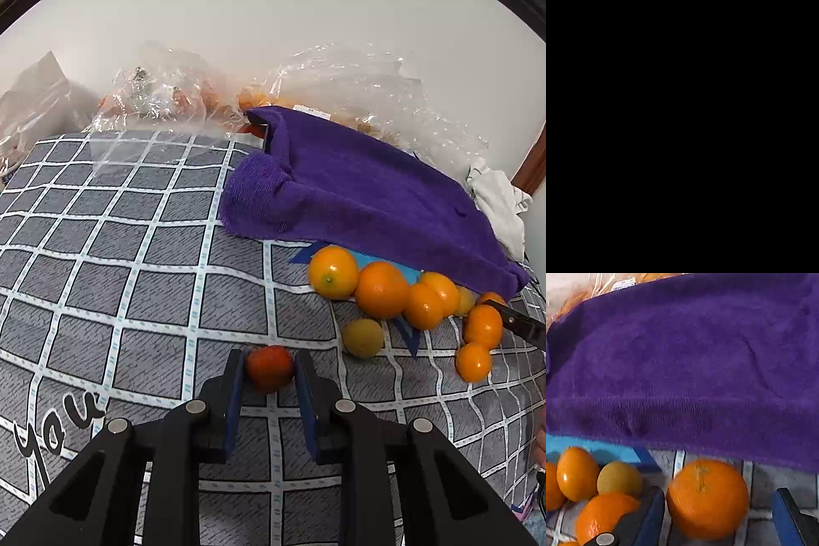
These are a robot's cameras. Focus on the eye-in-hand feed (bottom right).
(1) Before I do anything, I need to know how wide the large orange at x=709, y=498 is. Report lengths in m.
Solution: ~0.039 m
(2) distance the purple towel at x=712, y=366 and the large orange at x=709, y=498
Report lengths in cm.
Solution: ~11.6 cm
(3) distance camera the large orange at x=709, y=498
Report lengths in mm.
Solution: ~105 mm
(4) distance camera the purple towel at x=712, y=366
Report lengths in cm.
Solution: ~18.9 cm
